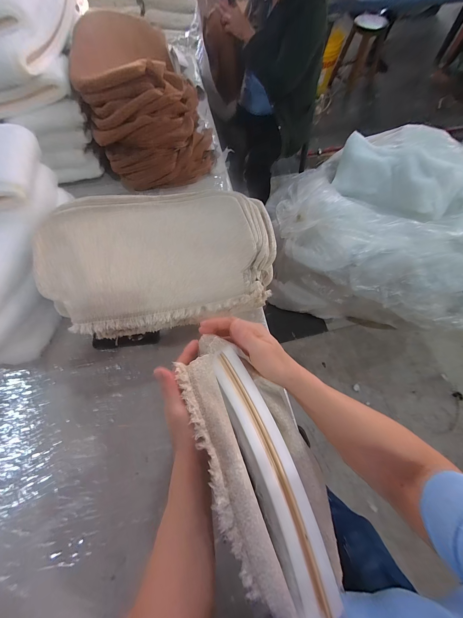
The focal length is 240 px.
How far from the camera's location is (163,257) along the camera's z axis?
53.1 centimetres

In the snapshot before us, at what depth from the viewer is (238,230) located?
535mm

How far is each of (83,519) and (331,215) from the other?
1.170 m

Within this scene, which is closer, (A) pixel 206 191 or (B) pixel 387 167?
(A) pixel 206 191

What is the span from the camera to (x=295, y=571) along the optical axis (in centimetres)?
29.0

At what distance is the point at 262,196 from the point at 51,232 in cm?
123.0

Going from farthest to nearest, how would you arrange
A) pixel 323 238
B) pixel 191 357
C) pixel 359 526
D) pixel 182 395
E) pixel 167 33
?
pixel 167 33 → pixel 323 238 → pixel 359 526 → pixel 191 357 → pixel 182 395

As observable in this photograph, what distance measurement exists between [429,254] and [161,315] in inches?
39.22

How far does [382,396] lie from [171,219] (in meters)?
1.291

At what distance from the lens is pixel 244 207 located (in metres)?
0.555

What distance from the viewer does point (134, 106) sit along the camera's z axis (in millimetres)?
634

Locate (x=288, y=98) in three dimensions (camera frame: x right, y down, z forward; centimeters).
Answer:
(28.7, -104.9, 119.5)

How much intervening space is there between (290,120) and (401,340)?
4.389 feet

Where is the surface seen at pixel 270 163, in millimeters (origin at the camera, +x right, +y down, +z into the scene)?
(217, -819, 1348)

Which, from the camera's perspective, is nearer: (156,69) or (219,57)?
(156,69)

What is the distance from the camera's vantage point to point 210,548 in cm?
31.2

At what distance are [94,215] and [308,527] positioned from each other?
2.229ft

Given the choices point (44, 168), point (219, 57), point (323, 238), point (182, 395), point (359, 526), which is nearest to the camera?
point (182, 395)

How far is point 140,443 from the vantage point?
52.6 centimetres

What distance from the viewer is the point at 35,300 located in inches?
21.44

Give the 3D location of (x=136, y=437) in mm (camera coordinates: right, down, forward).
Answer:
(-211, 283, 530)

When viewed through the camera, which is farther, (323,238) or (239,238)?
(323,238)

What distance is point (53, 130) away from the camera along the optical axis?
695 millimetres
